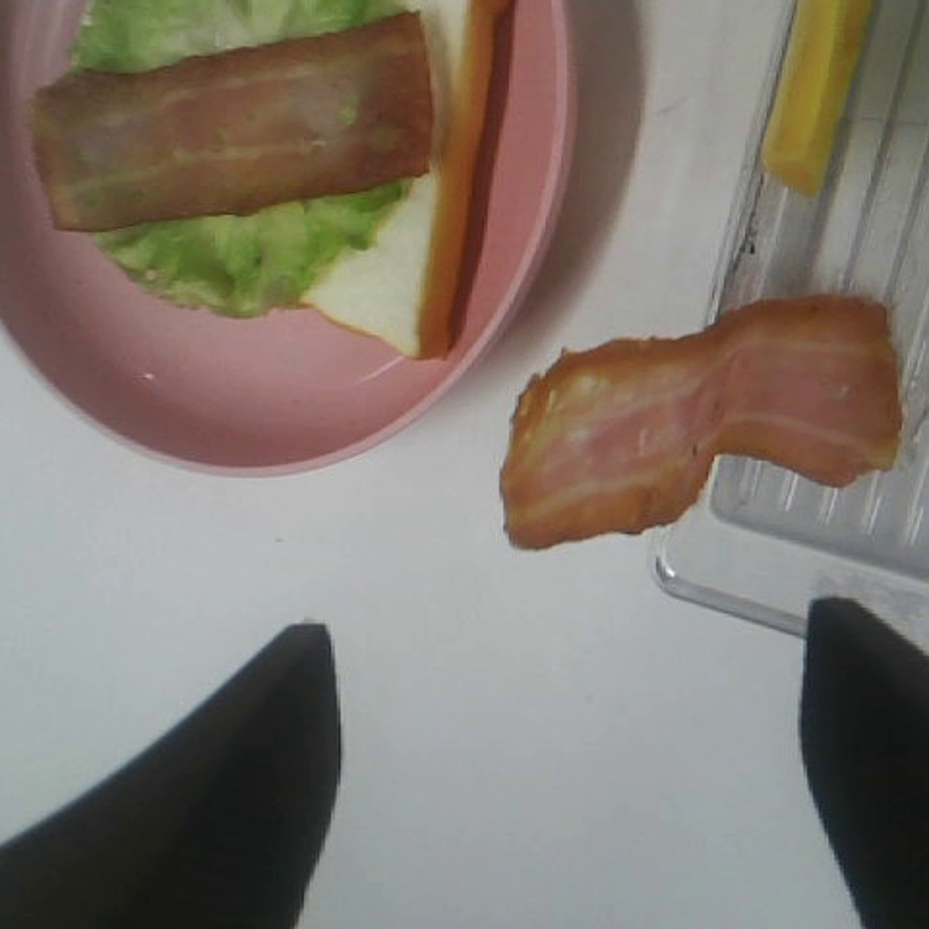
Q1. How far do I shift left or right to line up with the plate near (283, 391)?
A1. left 8.1 centimetres

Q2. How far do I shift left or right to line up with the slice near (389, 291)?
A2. left 4.2 centimetres

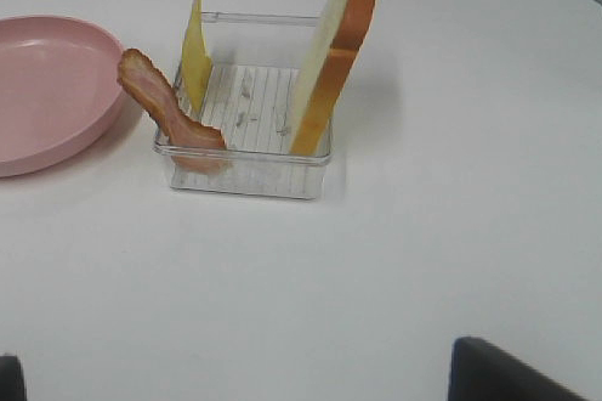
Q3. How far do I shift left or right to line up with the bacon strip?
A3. left 5.4 centimetres

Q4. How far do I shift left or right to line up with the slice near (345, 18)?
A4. right 8.4 centimetres

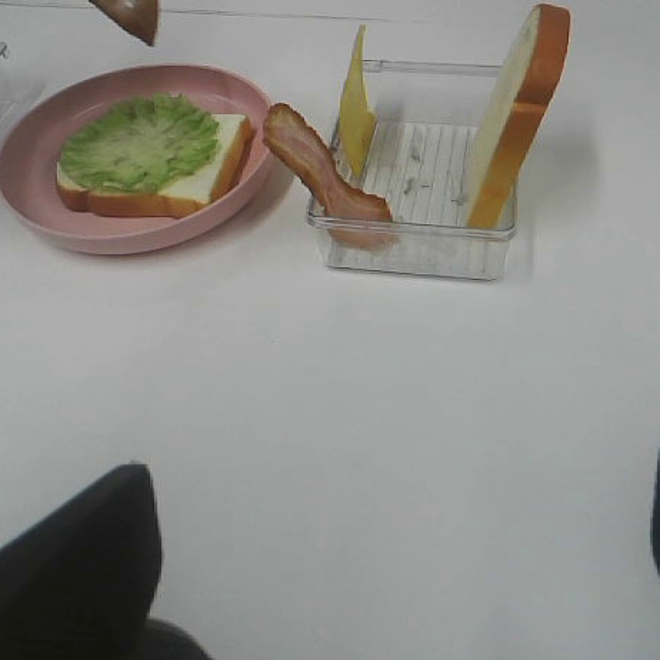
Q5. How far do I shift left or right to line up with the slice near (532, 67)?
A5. right 8.4 centimetres

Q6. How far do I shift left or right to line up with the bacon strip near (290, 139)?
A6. left 5.6 centimetres

